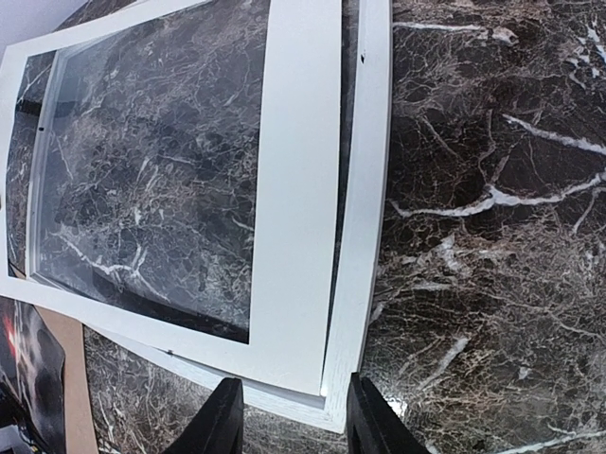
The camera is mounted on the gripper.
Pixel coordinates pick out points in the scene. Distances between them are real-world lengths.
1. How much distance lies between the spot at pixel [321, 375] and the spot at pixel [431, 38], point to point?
21.8 cm
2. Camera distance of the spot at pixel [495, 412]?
14.7 cm
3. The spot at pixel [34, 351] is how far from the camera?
36.0 cm
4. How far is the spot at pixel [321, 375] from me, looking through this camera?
18.2 cm
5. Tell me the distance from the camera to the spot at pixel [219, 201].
22.0 cm
